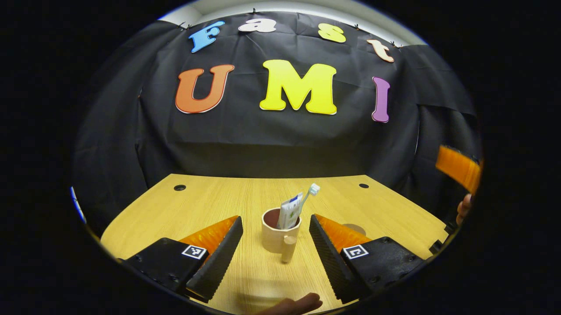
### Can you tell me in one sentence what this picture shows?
A fisheye view shows a two-fingered gripper in front of a mug holding a toothbrush and a tube of toothpaste on a table, with colorful letters spelling "Fast UMI" on a black backdrop behind.

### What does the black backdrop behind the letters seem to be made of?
It seems to be made of fabric, as it hangs with visible creases and folds.

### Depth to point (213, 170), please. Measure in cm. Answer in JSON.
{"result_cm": 59.0}

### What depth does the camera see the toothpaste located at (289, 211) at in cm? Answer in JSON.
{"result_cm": 18.3}

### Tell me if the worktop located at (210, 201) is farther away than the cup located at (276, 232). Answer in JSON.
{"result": true}

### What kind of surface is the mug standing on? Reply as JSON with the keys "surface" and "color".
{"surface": "wood-look table", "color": "light yellowish brown"}

